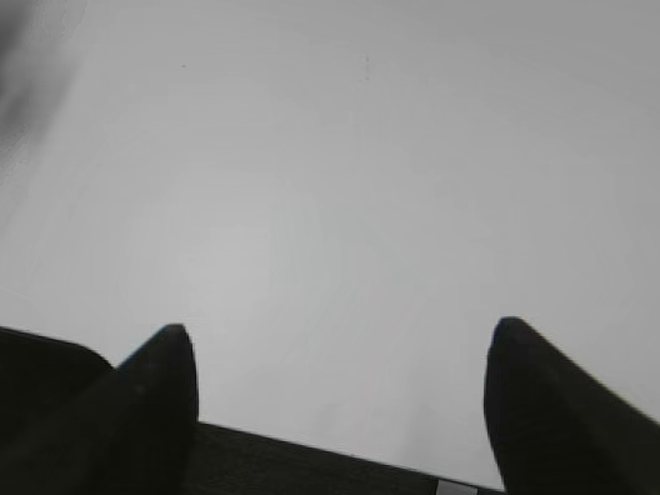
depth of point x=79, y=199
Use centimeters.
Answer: 35.8 centimeters
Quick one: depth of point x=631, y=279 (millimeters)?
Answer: 332 millimeters
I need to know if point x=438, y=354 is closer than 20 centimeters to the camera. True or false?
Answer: false
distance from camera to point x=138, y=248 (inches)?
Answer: 13.6 inches
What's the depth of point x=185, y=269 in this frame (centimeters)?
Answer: 34.0 centimeters
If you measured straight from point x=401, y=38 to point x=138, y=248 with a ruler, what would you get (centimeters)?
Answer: 21.3 centimeters
